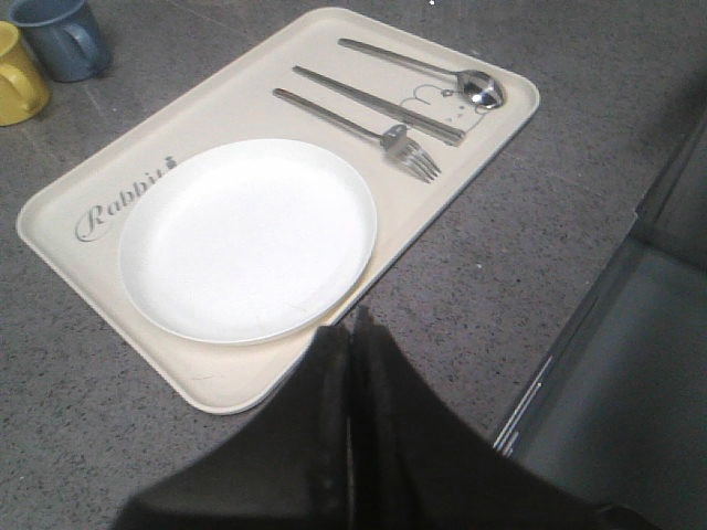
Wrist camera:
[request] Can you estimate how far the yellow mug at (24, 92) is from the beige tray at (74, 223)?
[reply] 6.0 inches
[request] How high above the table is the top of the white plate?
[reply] 0.8 inches
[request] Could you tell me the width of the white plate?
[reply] 7.1 inches
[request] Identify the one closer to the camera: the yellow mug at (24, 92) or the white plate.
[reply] the white plate
